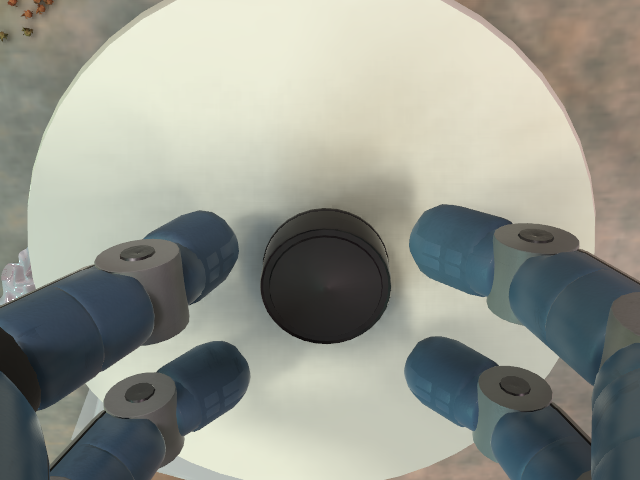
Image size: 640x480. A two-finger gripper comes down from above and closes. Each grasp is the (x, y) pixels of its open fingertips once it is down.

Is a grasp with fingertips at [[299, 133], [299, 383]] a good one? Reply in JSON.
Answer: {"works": true}

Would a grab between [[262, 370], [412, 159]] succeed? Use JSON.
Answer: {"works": true}

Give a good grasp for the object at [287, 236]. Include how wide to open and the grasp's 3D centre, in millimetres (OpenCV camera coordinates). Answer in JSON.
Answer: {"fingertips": [[230, 271], [426, 270]], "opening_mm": 59, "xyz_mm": [2, 9, 158]}

